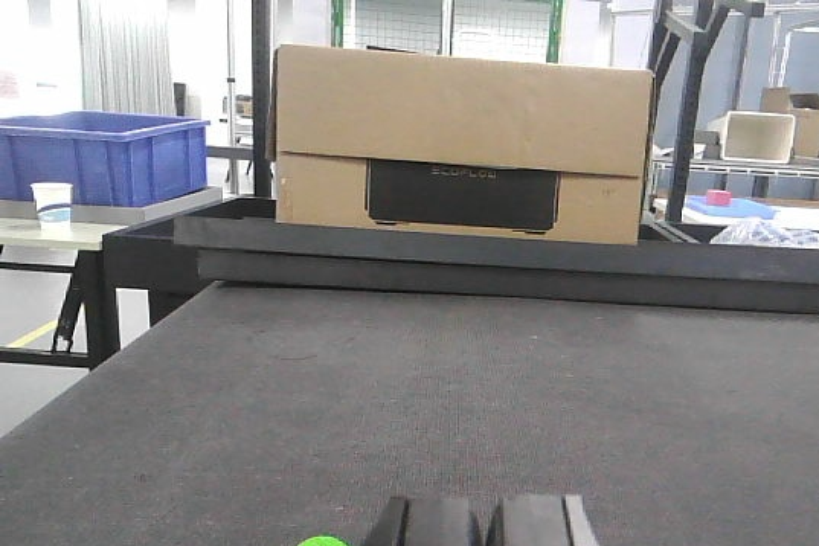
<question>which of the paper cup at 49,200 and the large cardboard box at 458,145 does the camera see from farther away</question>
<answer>the paper cup</answer>
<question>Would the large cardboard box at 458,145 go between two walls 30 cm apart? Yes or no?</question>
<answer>yes</answer>
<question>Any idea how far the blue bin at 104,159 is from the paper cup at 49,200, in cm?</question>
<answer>12.5 cm</answer>
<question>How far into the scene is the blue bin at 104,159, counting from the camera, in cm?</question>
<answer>139.7 cm</answer>
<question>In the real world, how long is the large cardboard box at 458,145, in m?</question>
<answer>0.453 m</answer>
